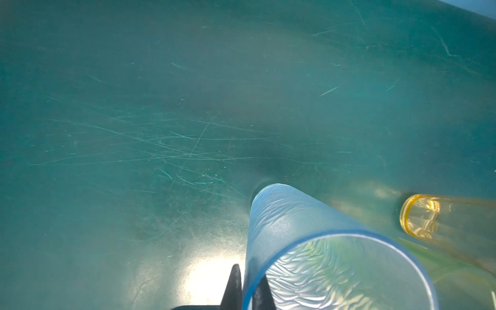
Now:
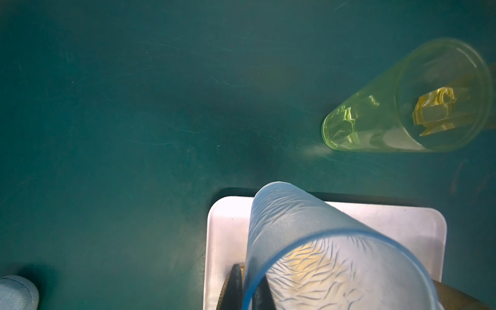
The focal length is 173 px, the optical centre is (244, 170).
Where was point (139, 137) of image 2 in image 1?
[57, 249]
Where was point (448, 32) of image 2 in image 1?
[438, 130]
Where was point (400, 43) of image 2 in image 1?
[390, 140]
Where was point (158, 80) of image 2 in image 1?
[86, 174]
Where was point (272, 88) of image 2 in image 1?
[241, 187]
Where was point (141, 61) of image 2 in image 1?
[61, 148]
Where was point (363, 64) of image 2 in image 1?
[349, 161]
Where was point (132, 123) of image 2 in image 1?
[47, 230]
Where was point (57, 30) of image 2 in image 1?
out of view
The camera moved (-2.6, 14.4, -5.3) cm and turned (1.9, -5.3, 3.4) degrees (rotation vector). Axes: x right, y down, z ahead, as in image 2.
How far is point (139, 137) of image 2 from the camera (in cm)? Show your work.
Same point in image 1: (57, 249)
Lens distortion: small, but non-square pixels can throw off triangulation
Depth ≈ 25.7 cm
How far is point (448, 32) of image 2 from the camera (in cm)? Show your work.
Same point in image 1: (438, 130)
Lens distortion: small, but non-square pixels can throw off triangulation
Depth ≈ 27.8 cm
